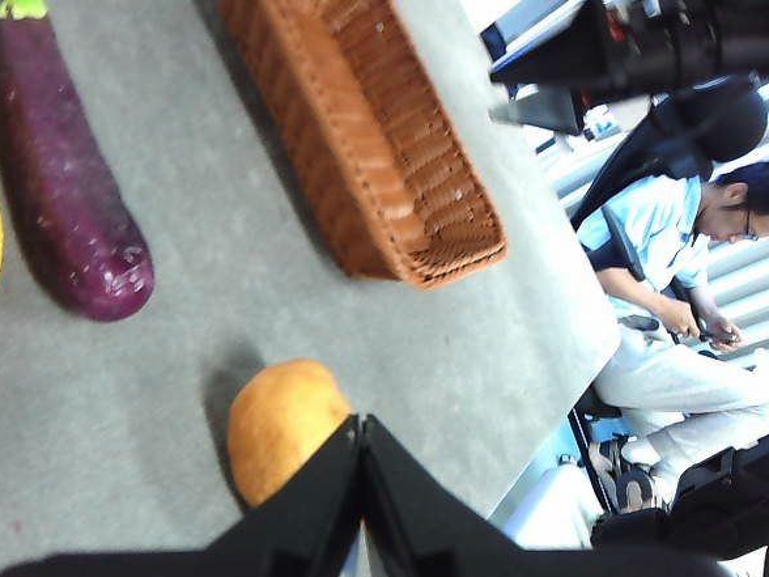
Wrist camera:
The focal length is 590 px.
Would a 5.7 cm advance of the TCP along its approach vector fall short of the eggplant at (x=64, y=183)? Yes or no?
Yes.
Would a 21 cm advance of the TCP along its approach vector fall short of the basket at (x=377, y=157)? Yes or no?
Yes.
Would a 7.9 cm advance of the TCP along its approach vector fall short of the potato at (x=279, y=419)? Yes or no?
Yes.
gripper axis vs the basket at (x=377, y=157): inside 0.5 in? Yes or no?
No.
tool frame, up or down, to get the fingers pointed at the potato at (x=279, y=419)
To aim directly at the potato at (x=279, y=419), the end effector must shift, in its own frame, down.
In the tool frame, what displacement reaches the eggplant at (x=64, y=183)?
You'd move 11.7 cm left, 3.8 cm up and 12.5 cm forward.
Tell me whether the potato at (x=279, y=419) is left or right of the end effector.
Should be left.
